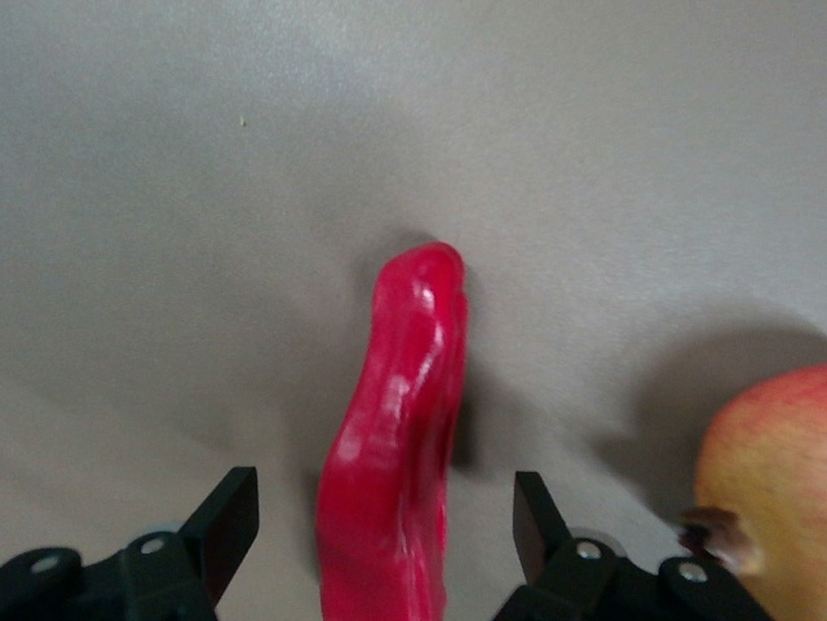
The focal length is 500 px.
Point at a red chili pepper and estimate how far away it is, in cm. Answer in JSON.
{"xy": [380, 510], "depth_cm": 13.6}
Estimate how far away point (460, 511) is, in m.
0.173
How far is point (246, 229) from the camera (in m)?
0.163
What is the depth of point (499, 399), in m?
0.166
